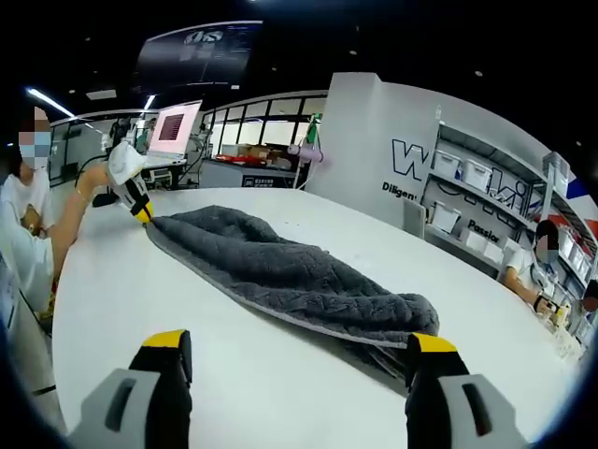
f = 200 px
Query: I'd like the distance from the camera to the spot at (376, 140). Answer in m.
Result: approx. 2.288 metres
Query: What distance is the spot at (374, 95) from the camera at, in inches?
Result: approx. 81.2 inches
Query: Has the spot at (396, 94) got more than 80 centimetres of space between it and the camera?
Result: yes
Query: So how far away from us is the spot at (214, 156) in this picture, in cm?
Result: approx. 251.9 centimetres
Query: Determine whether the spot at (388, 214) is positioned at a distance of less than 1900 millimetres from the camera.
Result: no
